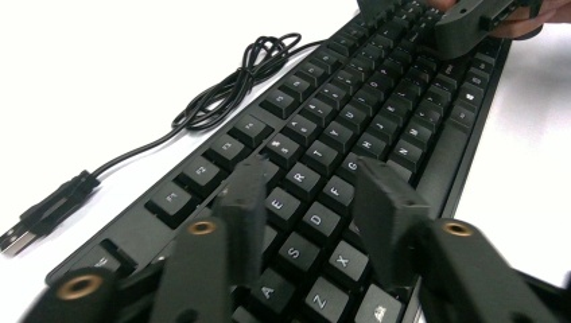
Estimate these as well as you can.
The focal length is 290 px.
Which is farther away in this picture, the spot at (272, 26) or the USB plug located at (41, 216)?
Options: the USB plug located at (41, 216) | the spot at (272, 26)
the spot at (272, 26)

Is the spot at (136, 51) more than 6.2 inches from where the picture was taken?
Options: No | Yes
Yes

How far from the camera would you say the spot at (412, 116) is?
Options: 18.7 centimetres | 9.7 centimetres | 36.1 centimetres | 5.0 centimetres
18.7 centimetres

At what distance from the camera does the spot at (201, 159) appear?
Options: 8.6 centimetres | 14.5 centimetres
14.5 centimetres

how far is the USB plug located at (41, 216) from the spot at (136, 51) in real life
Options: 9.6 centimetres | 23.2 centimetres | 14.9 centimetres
14.9 centimetres

